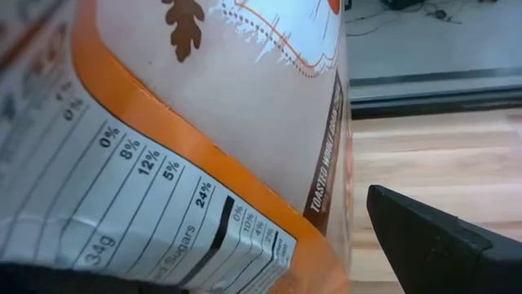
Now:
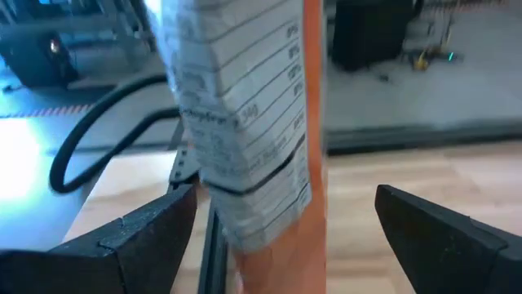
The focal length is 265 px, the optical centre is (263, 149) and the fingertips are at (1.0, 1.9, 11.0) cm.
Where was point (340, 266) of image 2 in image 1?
[367, 239]
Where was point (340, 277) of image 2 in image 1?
[366, 248]
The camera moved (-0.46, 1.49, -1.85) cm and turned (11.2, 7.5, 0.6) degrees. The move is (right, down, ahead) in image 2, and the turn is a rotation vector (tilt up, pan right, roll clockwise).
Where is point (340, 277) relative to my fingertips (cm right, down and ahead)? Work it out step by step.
Same point in image 1: (366, 248)
Lens distortion: small
Without the rotation = (366, 248) rotated by (-11.2, -7.5, -0.6) degrees = (337, 306)
Shift in y = 306 - 277 = 29 px
Pixels from centre = 306 - 149 = 157 px
Depth = (focal length * move down - pixels from centre * move ahead) / shift = (265 * 1.49 - 157 * (-1.85)) / 29 = (394.85 - (-290.45)) / 29 = 685.3 / 29 = 23.6 cm
Right of the camera = (x - centre x) * depth / focal length = (340 - 263) * 23.6 / 265 = 6.9 cm
Down from the camera = (y - centre y) * depth / focal length = (277 - 149) * 23.6 / 265 = 11.4 cm
Offset = (right, down, depth) - fingertips = (6.9, 11.4, 23.6) - (1.0, 1.9, 11.0) = (5.9, 9.5, 12.6) cm
Between the fingers? no
